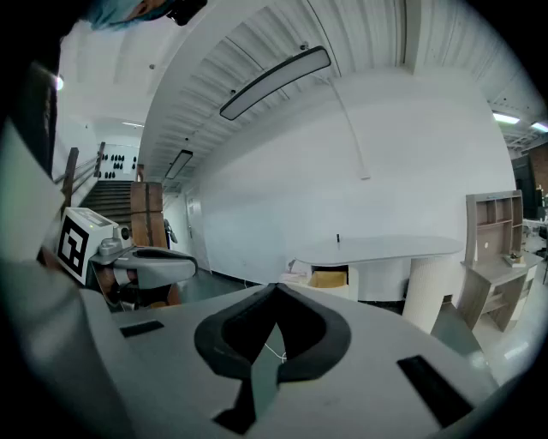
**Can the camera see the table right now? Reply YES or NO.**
YES.

